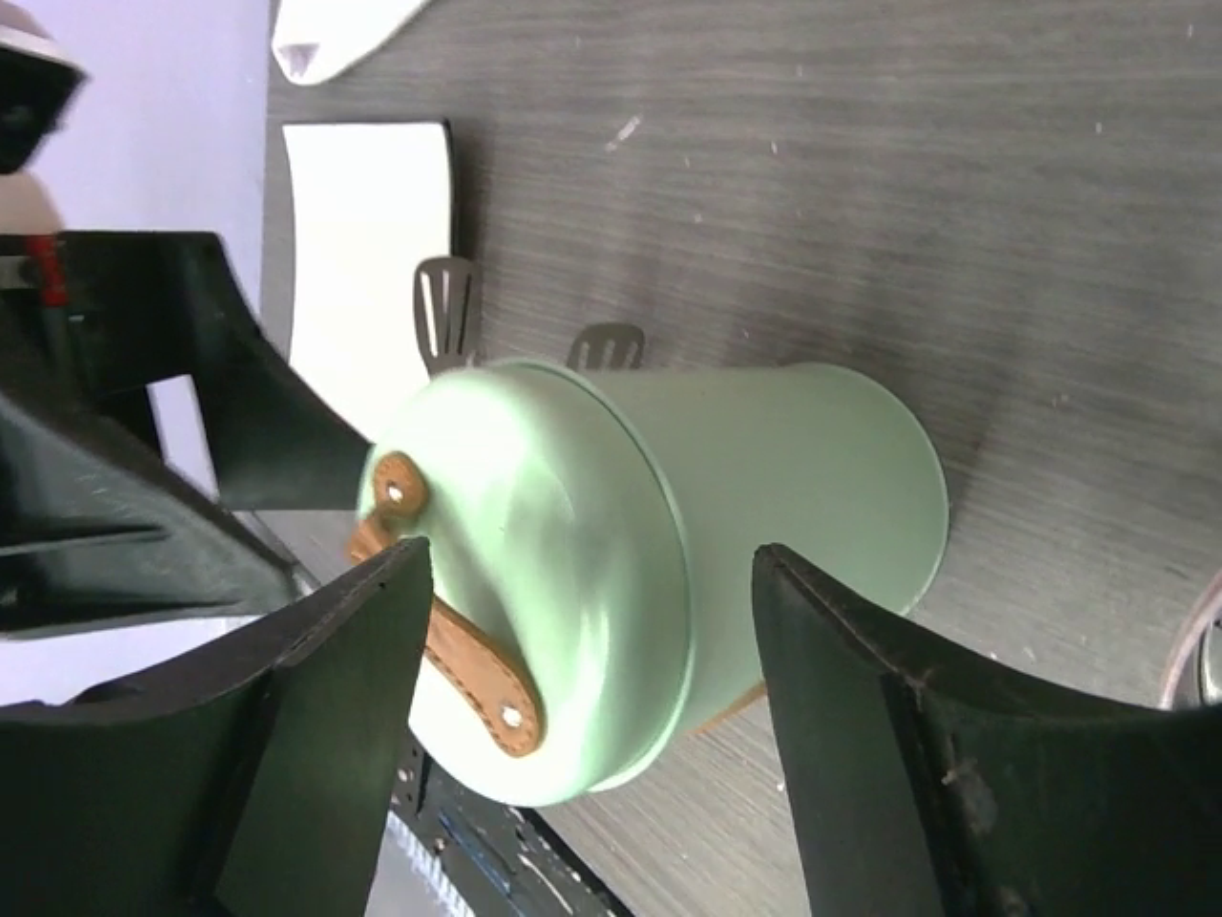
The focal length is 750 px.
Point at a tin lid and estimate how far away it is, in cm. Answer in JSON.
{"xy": [548, 526], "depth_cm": 15.6}
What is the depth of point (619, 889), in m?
0.396
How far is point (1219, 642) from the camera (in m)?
0.156
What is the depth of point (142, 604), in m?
0.197
